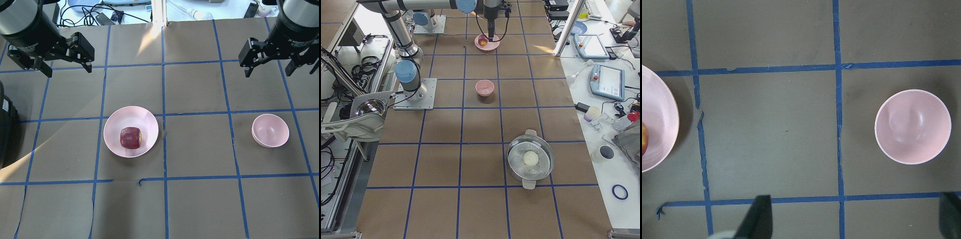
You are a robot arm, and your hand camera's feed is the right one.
[INFO] lateral correction for the bowl near (912, 126): right
[INFO] axial distance tip to the bowl near (912, 126): 31.5 cm
